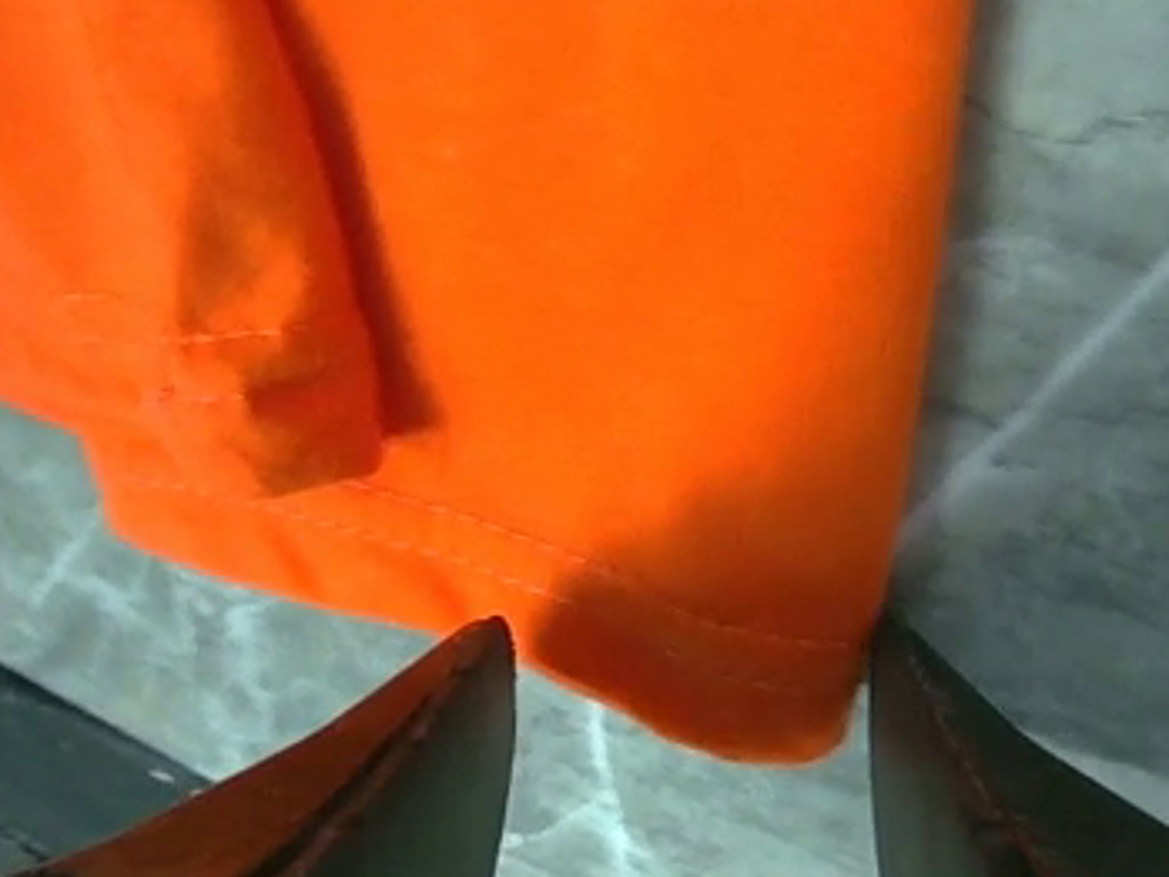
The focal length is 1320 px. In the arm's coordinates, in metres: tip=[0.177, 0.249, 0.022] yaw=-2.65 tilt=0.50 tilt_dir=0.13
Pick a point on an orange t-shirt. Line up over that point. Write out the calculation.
Orange t-shirt: pixel (574, 98)
Going straight down, the gripper lands at: (686, 651)
Error right in the picture ≈ -0.011 m
Error up in the picture ≈ 0.062 m
Picture right, in the arm's axes = (cos(yaw), sin(yaw)) = (cos(-2.65), sin(-2.65)) = (-0.882, -0.472)
Picture up, in the arm's axes = (-sin(yaw), cos(yaw)) = (0.472, -0.882)
Move = error right × picture right + error up × picture up = -0.011 × (-0.882, -0.472) + 0.062 × (0.472, -0.882) = (0.039, -0.049) m
Goal = tip + move = (0.177, 0.249) + (0.039, -0.049) = (0.216, 0.200) m
Length of the move = √(0.039² + (-0.049)²) = 0.063 m
Already lined up (within 0.02 m)? 0.063 ≥ 0.02, so no
